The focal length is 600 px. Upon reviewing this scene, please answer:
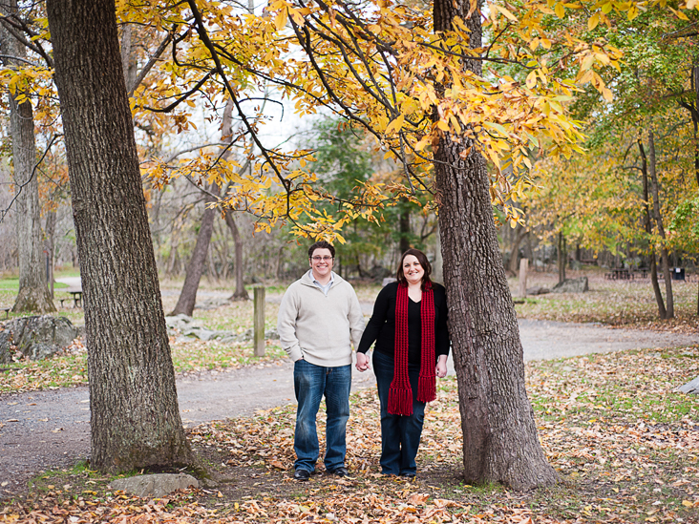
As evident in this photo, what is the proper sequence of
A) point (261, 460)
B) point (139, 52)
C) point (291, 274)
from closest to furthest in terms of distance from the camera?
point (261, 460)
point (139, 52)
point (291, 274)

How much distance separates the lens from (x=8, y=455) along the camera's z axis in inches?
192

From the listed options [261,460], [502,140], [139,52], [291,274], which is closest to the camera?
[502,140]

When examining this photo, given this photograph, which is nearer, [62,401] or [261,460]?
[261,460]

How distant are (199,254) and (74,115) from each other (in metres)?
13.8

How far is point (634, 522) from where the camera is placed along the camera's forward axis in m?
3.75

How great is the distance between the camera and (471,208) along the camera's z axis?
440 centimetres

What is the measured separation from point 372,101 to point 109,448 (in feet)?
12.5

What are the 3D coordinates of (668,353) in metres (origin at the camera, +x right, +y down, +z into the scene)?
(5.43, 1.56, 10.13)

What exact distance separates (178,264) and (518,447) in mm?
39946

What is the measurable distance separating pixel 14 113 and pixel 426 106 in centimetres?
1382

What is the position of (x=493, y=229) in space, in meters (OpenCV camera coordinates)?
(1.08, -0.24, 4.46)

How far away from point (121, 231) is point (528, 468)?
3464 millimetres

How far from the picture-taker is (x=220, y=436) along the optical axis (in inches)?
232

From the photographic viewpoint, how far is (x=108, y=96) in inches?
171

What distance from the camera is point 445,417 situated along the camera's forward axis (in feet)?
23.2

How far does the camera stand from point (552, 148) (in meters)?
3.68

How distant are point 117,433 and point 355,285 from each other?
28613 mm

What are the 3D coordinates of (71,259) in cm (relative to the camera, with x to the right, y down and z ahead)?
(-1971, -20, 4220)

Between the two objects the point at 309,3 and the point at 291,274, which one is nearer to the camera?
the point at 309,3

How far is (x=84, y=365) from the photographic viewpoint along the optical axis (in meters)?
9.43

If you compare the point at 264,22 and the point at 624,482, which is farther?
the point at 264,22

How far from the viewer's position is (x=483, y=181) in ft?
14.6
